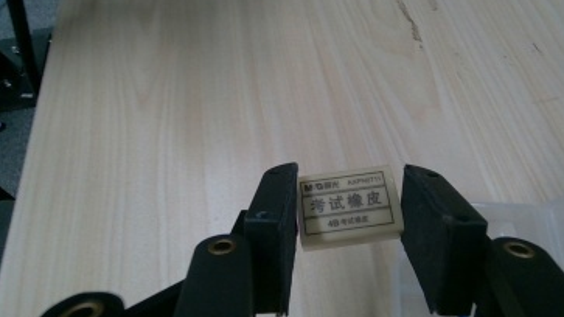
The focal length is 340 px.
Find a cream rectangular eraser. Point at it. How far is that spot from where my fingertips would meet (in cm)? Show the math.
Where the fingertips would meet: at (343, 185), depth ≈ 11.2 cm
Cream rectangular eraser: at (350, 209), depth ≈ 8.8 cm
Forward = object depth - fingertip depth = 8.8 - 11.2 = -2.4 cm
Right of the fingertips ≈ 0.0 cm
Down from the fingertips ≈ 0.5 cm
Total distance = sqrt(forward^2 + right^2 + down^2) = sqrt((-2.4)^2 + 0.0^2 + 0.5^2) = 2.5 cm
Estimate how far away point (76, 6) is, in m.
0.26
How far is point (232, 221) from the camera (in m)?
0.18
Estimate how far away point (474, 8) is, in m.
0.26
